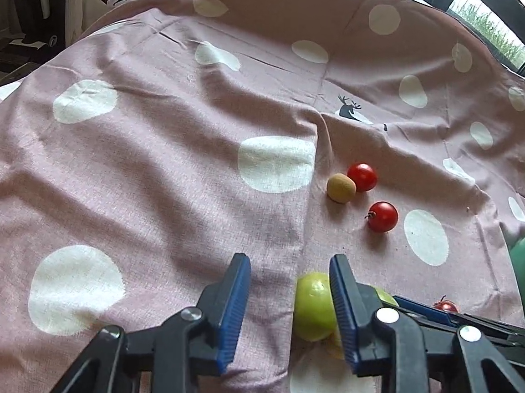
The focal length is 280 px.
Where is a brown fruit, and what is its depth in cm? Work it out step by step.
Location: (340, 189)
Endpoints: (329, 177), (351, 199)
Apparent size = sqrt((351 - 329)^2 + (199 - 177)^2) = 31 px
Real size: about 2.8 cm
Depth = focal length * real size / apparent size = 280 * 2.8 / 31 = 25.3 cm
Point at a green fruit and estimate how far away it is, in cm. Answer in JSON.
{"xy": [314, 311], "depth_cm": 14.9}
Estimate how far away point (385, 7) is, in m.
0.440
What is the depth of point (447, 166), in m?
0.390
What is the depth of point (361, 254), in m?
0.229
